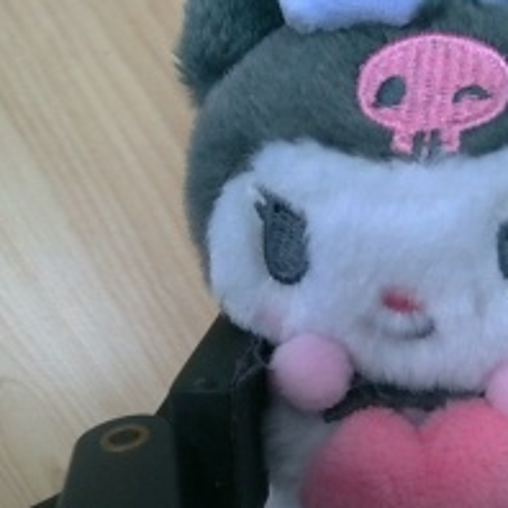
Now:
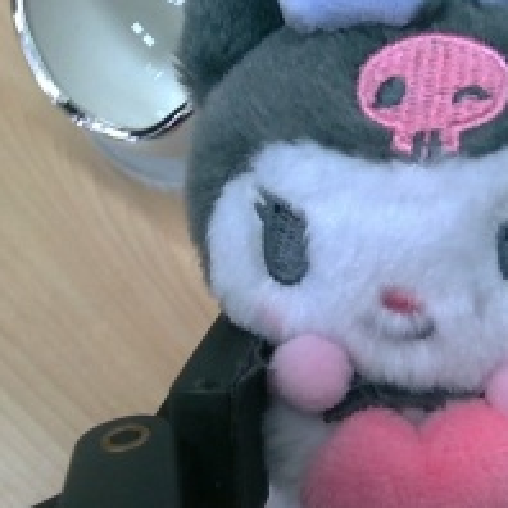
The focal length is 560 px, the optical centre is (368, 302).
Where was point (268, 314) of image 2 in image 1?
moved
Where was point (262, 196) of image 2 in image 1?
moved
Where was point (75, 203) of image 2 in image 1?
out of view
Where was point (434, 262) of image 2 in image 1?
moved
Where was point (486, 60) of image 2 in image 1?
moved
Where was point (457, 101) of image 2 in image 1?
moved
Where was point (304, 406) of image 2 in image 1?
moved
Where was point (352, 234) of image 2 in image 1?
moved
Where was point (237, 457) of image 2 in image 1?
on the gripper
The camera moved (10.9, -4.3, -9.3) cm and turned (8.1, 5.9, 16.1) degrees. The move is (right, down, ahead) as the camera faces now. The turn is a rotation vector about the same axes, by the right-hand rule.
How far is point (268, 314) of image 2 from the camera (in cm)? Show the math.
Match in image 1: it moved, so can't triangulate
Estimated depth ≈ 7.1 cm
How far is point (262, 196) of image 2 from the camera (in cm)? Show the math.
Match in image 1: it moved, so can't triangulate
Estimated depth ≈ 6.7 cm
